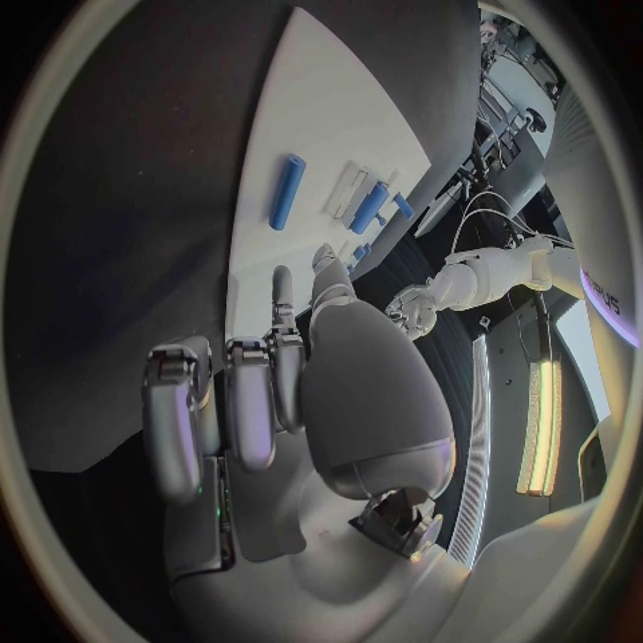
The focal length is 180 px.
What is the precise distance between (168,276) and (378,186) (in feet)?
0.715

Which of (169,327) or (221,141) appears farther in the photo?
(169,327)

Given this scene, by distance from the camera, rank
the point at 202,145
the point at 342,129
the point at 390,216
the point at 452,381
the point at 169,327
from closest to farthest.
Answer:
1. the point at 202,145
2. the point at 342,129
3. the point at 169,327
4. the point at 390,216
5. the point at 452,381

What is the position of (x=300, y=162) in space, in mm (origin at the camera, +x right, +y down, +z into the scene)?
(-11, -87, 105)

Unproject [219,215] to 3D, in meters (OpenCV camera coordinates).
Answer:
(-0.070, -0.061, 0.110)

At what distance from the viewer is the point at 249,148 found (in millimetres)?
85

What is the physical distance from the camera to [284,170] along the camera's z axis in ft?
0.359

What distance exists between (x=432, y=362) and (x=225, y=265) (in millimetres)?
1763

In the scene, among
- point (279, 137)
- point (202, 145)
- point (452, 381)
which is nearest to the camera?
point (202, 145)

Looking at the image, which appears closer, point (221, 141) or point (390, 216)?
point (221, 141)

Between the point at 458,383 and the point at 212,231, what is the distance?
239.1 centimetres

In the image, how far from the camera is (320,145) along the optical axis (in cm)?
11.6

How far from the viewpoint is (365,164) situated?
167mm

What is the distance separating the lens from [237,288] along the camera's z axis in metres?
0.190

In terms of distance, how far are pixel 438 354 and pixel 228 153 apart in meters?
1.996

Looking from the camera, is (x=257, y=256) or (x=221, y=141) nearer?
(x=221, y=141)

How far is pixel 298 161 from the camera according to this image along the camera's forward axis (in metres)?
0.105

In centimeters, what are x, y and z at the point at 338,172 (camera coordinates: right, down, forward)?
(2.1, -11.7, 15.4)

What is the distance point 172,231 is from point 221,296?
3.76 inches

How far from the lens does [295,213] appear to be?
0.536 ft

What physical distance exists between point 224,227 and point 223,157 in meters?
0.047

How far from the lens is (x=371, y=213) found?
202 mm

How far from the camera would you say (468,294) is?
1.036 ft
